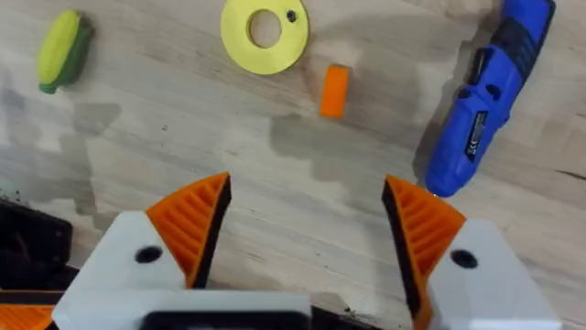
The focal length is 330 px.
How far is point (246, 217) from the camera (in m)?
0.422
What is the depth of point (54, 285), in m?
0.451
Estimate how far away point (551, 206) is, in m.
0.384
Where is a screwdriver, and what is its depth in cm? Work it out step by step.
Location: (482, 105)
Edges: (465, 84), (512, 106)
Size in the image = √((512 - 465)² + (106 - 84)²) = 52 px
True size ≈ 4.7 cm
Distance from the camera = focal length · true size / size in the image = 330 · 4.7 / 52 = 29.8 cm
